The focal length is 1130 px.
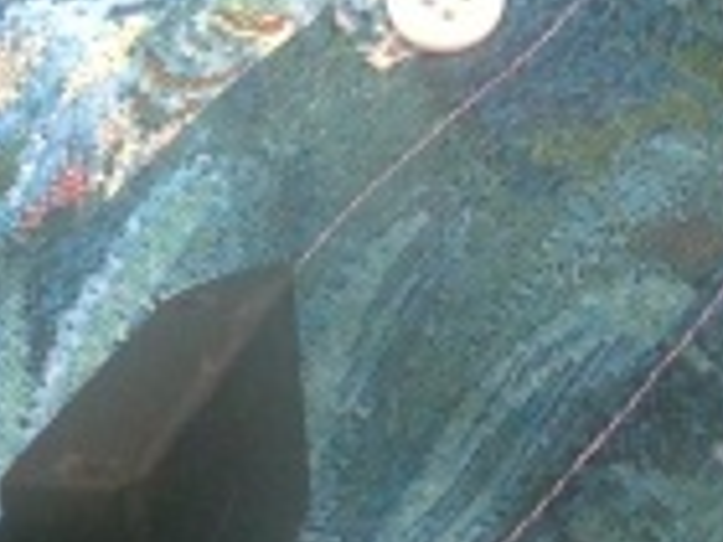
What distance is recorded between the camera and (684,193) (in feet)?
0.36

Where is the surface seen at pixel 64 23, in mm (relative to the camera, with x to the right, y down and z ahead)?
(-31, -27, 129)

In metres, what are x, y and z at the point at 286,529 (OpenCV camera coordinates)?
(-0.006, 0.022, 0.096)

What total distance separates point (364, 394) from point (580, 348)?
21 mm

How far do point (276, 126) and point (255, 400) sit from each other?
0.04 m

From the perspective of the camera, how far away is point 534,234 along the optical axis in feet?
0.35

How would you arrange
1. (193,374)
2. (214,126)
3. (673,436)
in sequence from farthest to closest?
(214,126) > (673,436) > (193,374)

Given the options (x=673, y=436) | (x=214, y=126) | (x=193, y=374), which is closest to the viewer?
(x=193, y=374)

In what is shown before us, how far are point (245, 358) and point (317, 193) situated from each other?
1.43 inches

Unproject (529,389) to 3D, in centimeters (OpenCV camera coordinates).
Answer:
(1.6, 1.1, 10.2)

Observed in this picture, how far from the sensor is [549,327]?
10.4 cm

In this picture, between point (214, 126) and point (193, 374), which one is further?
point (214, 126)

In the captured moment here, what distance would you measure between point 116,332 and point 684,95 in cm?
6.1

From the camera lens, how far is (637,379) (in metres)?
0.10

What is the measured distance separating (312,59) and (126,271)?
29 millimetres

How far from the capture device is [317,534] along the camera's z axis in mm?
101

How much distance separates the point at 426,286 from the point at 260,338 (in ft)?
0.09

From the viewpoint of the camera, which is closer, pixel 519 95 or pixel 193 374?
pixel 193 374

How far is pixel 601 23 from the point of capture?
4.65 inches

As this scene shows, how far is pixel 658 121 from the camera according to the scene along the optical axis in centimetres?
11.3

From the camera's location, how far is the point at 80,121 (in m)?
0.12

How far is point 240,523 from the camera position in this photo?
0.258 feet
